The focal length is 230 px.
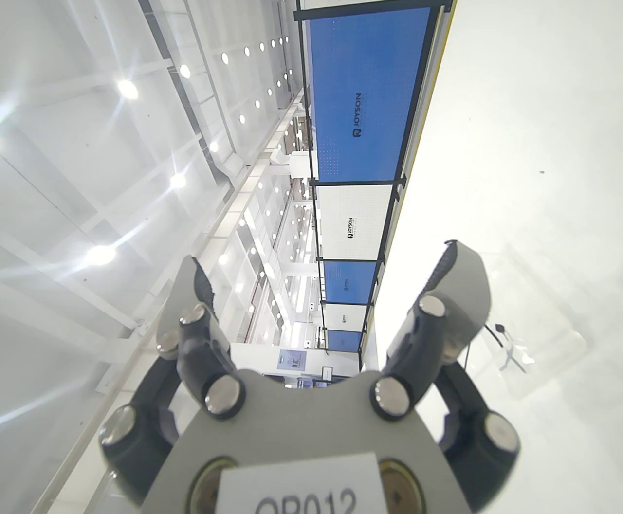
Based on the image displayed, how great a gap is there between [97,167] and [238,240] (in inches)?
107.88

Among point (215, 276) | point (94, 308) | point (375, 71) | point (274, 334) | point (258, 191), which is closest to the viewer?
point (375, 71)

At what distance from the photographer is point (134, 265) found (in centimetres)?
305.4

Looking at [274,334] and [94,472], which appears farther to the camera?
[274,334]

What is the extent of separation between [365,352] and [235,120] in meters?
5.655

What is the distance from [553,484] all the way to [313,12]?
2.331m

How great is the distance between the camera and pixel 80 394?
2505 mm

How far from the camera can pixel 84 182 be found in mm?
2344

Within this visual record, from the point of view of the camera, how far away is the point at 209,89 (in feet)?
12.618

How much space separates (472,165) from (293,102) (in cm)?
724.2

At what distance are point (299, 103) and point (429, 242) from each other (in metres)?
7.101

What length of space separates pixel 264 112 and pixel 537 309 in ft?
21.766

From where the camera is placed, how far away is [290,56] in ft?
19.993

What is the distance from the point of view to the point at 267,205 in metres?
5.743

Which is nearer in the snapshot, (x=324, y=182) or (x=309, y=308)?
(x=324, y=182)

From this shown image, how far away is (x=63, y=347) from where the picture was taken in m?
2.349

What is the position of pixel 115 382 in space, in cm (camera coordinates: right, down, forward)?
(-266.1, 182.1, 283.9)

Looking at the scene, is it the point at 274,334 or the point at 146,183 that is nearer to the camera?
the point at 146,183

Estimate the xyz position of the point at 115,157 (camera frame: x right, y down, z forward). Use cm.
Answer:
(-241.5, -104.5, 258.7)

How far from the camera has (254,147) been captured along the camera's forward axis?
5.376m

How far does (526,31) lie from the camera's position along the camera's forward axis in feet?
0.600

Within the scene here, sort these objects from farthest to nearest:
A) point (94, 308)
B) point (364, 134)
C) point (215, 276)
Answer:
point (215, 276) > point (94, 308) > point (364, 134)

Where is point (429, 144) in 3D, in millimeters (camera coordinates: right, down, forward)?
(196, -174, 383)
